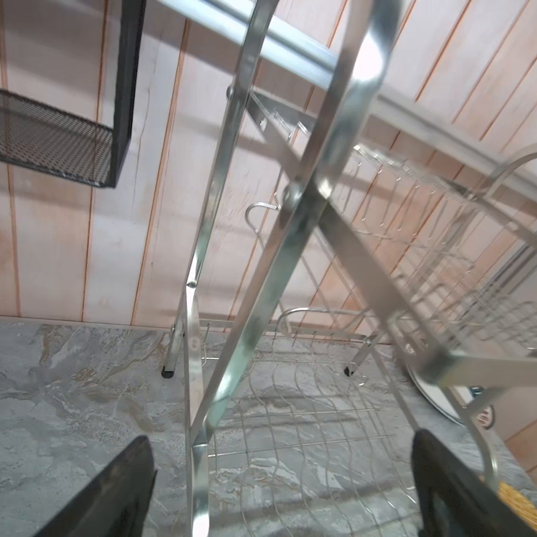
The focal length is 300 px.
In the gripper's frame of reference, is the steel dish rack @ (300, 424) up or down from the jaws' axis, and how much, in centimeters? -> down by 27.4
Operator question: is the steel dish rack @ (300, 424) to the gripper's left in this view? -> No.
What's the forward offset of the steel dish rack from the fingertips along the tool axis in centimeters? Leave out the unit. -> 22.3
